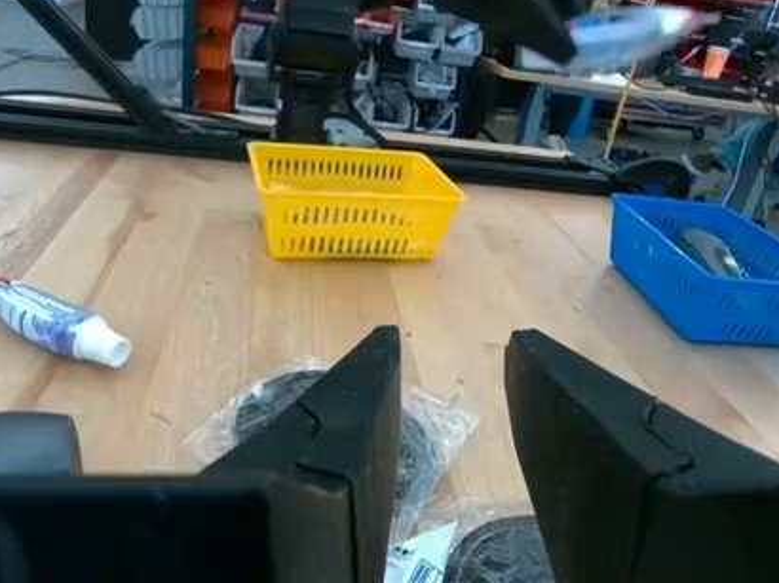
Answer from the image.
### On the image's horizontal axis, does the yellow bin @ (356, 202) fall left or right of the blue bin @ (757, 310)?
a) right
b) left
b

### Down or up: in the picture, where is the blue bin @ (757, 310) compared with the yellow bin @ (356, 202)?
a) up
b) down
b

